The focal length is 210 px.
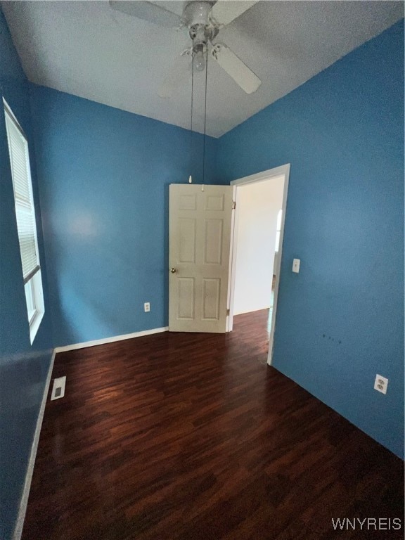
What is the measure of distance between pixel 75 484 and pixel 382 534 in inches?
62.0

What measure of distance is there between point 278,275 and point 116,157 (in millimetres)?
2179

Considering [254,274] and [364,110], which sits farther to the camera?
[254,274]

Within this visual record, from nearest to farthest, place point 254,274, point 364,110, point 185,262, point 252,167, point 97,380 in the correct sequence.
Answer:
point 364,110
point 97,380
point 252,167
point 185,262
point 254,274

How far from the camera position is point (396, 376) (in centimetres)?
132

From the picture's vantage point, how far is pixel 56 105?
2006 millimetres

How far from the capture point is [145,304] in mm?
2762

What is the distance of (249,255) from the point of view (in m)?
3.64

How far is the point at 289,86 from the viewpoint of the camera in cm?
180

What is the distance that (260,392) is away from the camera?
1845mm

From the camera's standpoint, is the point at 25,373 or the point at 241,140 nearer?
the point at 25,373

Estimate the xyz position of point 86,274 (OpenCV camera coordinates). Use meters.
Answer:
(-1.31, 0.05, 2.35)

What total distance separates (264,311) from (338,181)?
105 inches

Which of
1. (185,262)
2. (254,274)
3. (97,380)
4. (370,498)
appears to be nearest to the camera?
(370,498)

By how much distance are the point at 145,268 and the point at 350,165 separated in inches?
89.9

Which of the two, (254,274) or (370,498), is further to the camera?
(254,274)

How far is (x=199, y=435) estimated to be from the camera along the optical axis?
1.43 m

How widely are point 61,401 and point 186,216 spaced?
2219mm

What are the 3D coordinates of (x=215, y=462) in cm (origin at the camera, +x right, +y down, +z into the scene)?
(8, 117, 127)

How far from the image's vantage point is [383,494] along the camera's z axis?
45.1 inches

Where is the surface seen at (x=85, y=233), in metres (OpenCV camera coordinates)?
(-1.29, -0.40, 2.29)

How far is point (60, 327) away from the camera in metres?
2.29

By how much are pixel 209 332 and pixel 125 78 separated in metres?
2.85
